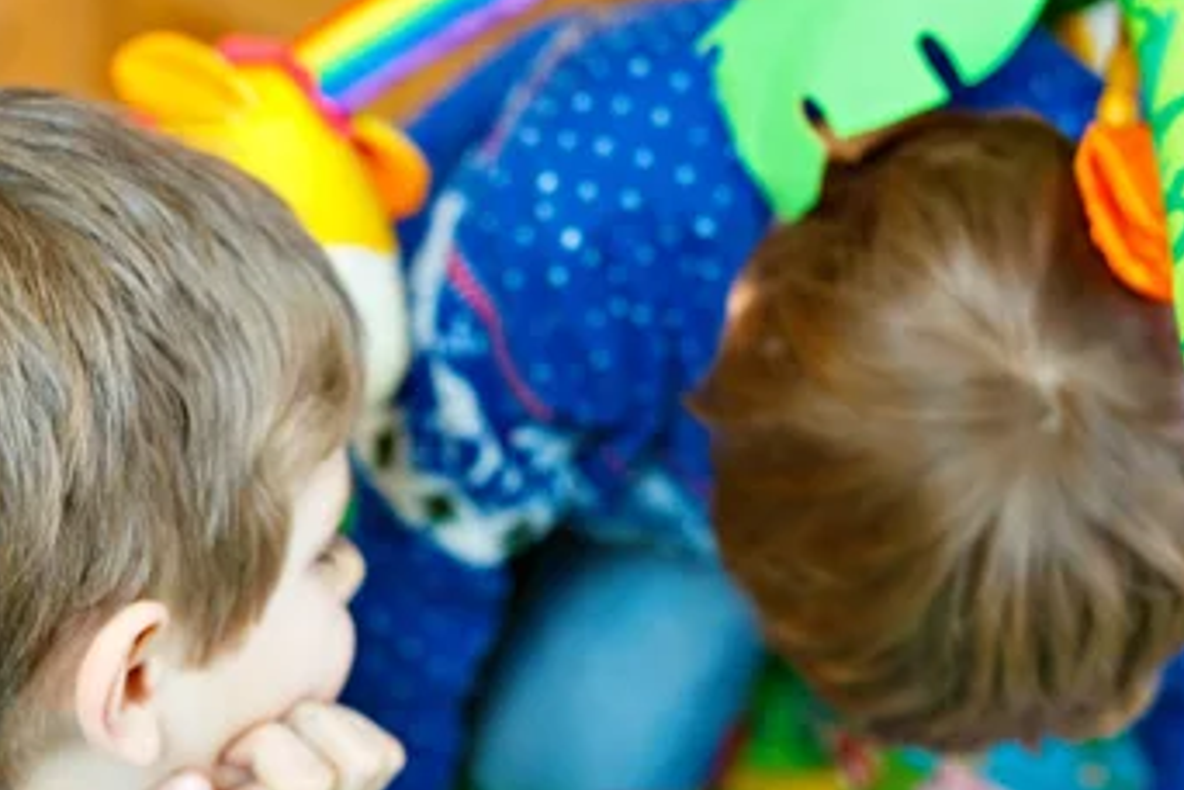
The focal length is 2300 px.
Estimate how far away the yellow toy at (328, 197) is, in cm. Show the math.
Endpoints: (134, 38), (404, 375)
Physical size ≈ 16.7 cm
Apparent size = √((404 − 134)² + (375 − 38)²) = 432 px
Depth = focal length × physical size ÷ apparent size = 2300 × 16.7 ÷ 432 = 88.9 cm
